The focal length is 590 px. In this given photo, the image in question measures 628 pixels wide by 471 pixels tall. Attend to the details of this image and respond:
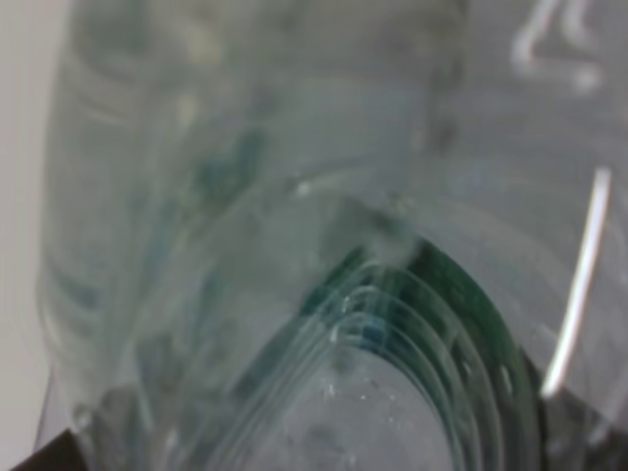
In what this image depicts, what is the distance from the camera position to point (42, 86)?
0.179 m

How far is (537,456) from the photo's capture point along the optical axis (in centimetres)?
7.9

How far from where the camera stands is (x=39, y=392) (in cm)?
28.0

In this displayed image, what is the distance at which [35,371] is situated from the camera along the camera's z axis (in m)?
0.265
